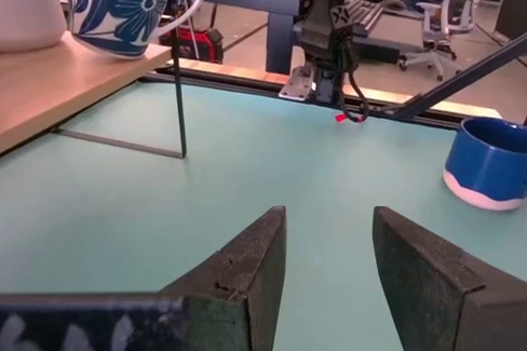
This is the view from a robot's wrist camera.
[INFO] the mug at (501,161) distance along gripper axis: 0.287 meters
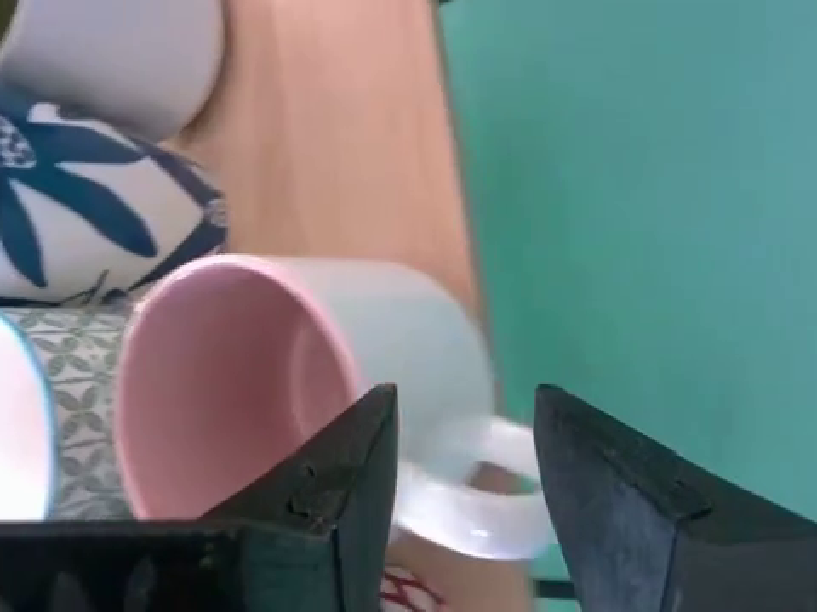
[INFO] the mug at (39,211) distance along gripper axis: 0.079 meters
